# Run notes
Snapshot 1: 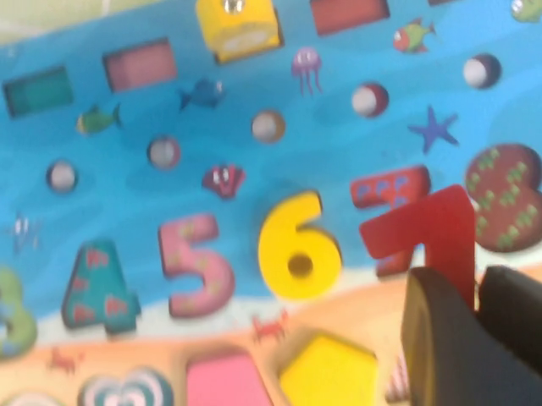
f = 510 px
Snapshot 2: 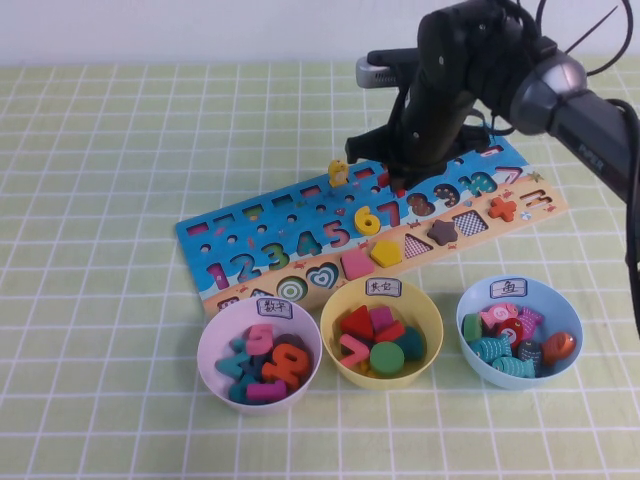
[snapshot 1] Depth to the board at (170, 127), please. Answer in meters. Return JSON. {"answer_m": 0.188}
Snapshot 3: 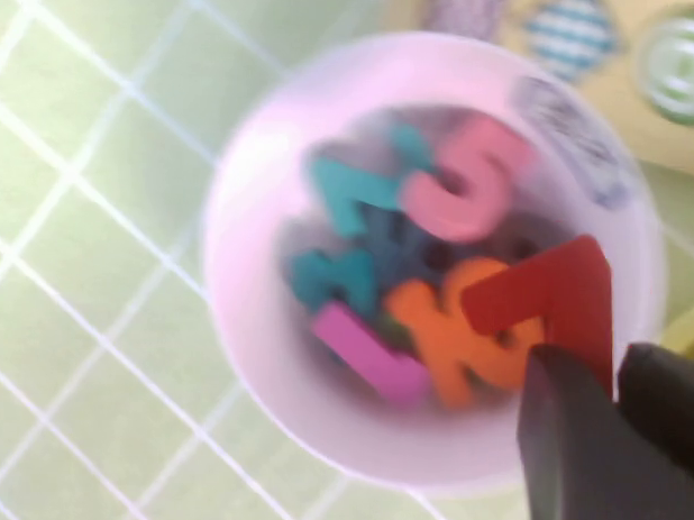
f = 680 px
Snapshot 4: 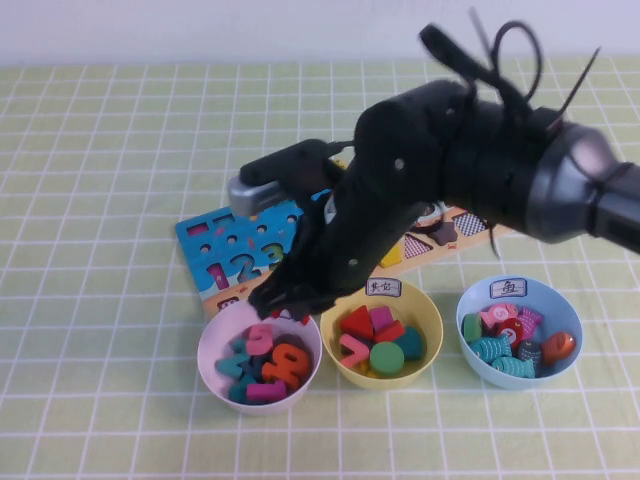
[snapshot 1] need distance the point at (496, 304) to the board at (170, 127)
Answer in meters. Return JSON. {"answer_m": 0.125}
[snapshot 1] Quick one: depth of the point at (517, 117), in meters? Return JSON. {"answer_m": 0.179}
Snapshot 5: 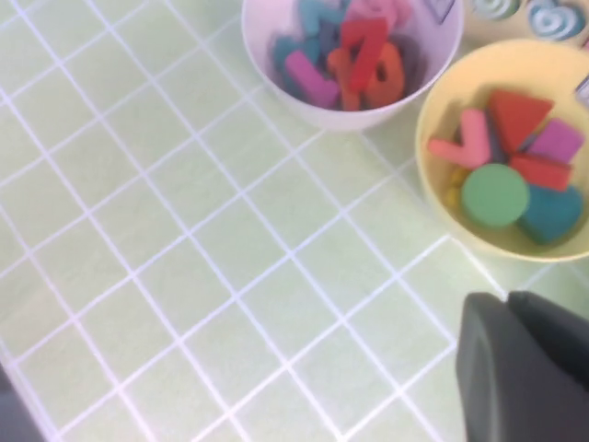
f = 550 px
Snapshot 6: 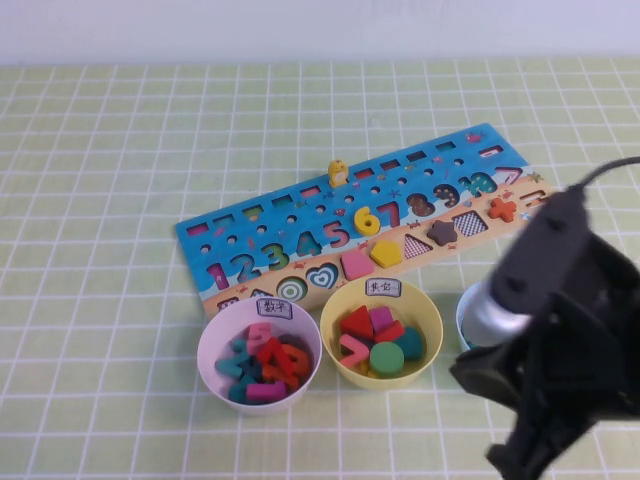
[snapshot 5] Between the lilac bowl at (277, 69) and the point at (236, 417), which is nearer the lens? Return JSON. {"answer": "point at (236, 417)"}
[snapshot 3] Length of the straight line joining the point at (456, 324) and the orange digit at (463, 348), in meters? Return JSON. {"answer_m": 0.008}
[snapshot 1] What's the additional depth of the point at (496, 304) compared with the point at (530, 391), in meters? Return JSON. {"answer_m": 0.041}
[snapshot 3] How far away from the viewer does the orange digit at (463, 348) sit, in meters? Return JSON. {"answer_m": 0.205}
